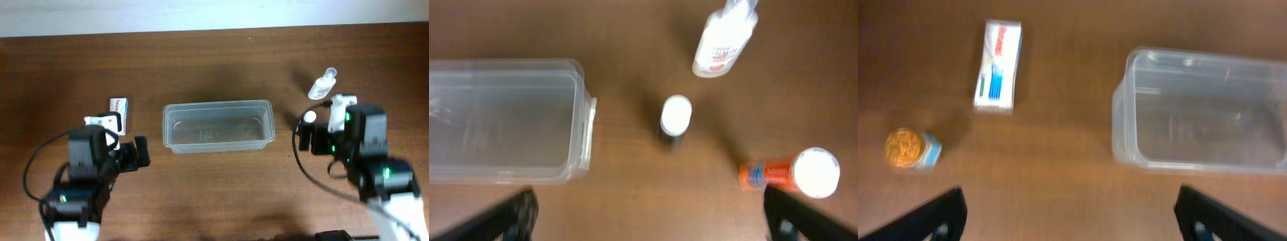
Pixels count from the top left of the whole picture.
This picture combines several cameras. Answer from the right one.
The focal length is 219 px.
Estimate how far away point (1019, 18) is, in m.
0.356
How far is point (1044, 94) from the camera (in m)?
0.329
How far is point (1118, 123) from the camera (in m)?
0.323
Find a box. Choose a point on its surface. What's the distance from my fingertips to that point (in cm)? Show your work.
Where the fingertips would meet: at (1071, 198), depth ≈ 9.5 cm
Box: at (998, 64), depth ≈ 29.5 cm
Forward = object depth − fingertip depth = 29.5 − 9.5 = 20.0 cm
Right of the fingertips ≈ -10.2 cm
Down from the fingertips ≈ -11.1 cm
Total distance = √(forward² + right² + down²) = √(20.0² + (-10.2)² + (-11.1)²) = 25.0 cm
